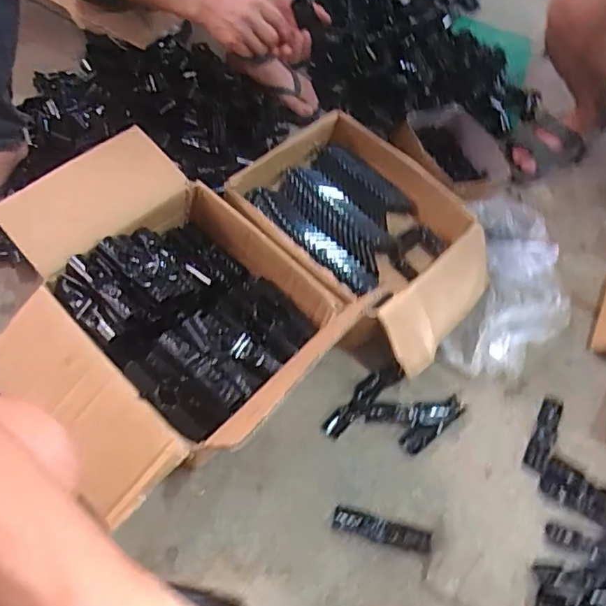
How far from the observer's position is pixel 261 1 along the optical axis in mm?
758

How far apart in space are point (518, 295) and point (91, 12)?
948 mm

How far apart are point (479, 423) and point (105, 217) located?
64.3 centimetres

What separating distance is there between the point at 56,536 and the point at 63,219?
55.9 centimetres

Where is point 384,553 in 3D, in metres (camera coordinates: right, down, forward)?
(0.106, 0.334, 0.791)

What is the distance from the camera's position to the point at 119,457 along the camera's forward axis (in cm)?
64.7

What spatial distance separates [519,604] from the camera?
78.3cm

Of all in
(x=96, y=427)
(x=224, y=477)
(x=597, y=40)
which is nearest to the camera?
(x=96, y=427)

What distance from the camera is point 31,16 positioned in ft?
3.768

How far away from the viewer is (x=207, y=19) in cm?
77.4

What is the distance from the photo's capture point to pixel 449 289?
918 mm

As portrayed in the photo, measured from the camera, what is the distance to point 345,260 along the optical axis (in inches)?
36.77

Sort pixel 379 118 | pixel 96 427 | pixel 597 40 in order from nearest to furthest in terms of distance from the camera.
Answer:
pixel 96 427 < pixel 597 40 < pixel 379 118

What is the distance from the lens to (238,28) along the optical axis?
2.456ft

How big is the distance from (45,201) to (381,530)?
0.652 meters

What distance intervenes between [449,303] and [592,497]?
1.122 ft

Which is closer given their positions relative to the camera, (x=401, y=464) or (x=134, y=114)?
(x=401, y=464)

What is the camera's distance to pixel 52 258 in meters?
0.739

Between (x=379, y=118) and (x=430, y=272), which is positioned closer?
(x=430, y=272)

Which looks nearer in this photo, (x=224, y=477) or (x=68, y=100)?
(x=224, y=477)

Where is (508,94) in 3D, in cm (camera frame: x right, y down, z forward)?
(48.8, -50.2, 133.4)

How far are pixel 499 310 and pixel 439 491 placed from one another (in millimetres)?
311

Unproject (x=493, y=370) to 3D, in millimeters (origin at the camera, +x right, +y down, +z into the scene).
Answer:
(296, 102, 915)
